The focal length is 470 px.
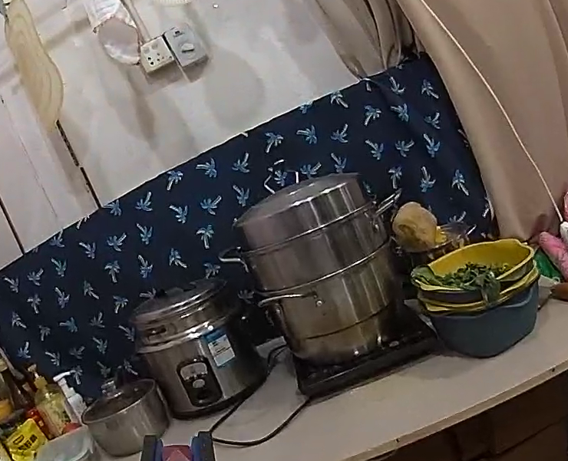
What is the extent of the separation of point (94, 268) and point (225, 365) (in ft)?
1.595

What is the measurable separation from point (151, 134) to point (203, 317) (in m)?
0.584

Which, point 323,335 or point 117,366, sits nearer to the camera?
point 323,335

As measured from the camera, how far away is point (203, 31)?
1268 mm

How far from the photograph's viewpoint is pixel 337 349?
2.855 feet

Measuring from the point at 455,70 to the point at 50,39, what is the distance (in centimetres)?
111.1

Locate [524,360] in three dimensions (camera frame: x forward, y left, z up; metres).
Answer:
(0.704, -0.412, -0.189)

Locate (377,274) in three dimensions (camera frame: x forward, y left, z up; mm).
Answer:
(876, -174, -76)

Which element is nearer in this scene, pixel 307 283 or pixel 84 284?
pixel 307 283

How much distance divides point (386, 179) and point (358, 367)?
0.529 m

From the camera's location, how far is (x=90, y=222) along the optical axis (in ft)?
3.855

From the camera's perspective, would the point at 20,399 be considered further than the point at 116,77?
No

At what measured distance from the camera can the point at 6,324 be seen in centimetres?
120.1

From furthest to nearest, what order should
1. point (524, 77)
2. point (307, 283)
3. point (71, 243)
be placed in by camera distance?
point (71, 243), point (524, 77), point (307, 283)

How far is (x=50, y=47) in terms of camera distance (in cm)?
124.0

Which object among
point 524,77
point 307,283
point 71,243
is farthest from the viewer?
point 71,243

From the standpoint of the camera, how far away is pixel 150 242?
118.6 centimetres

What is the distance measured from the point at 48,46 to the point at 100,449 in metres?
1.155

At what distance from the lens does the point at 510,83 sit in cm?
102.2

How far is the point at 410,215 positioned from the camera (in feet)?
3.228

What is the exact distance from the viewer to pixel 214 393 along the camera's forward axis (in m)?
0.936

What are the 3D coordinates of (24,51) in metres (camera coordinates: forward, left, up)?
(1.020, 0.613, 0.491)

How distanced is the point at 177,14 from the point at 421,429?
1.204 meters
